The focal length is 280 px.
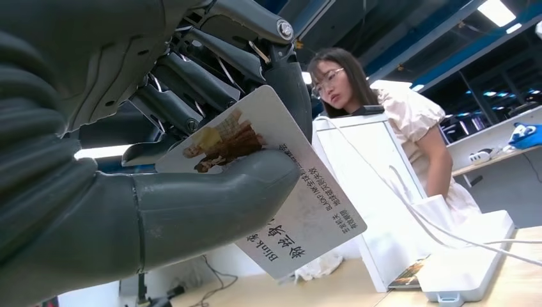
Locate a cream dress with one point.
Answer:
(415, 121)

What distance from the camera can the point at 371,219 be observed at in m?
0.39

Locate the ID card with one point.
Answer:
(300,211)
